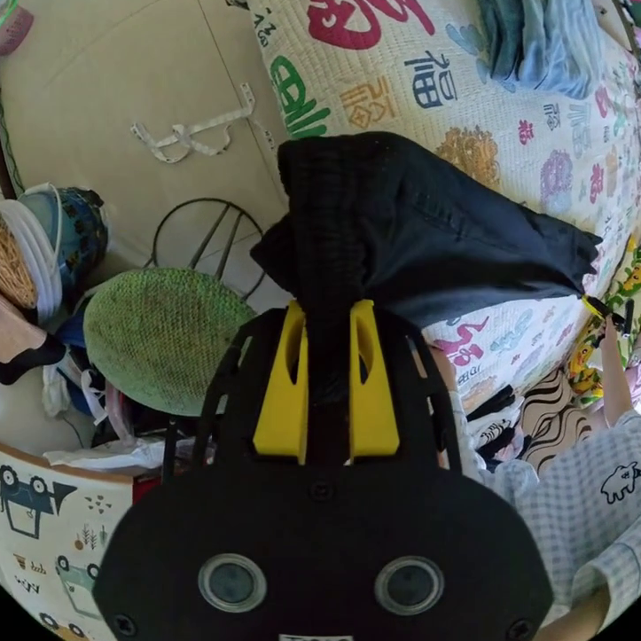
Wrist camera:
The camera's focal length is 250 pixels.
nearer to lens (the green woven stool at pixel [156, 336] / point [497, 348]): the green woven stool at pixel [156, 336]
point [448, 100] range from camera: 19.5 cm
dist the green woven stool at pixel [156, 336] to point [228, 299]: 12.0 cm
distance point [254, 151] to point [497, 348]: 78.1 cm
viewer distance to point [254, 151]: 52.4 cm
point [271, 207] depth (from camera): 62.7 cm
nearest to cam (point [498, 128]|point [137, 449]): point [498, 128]
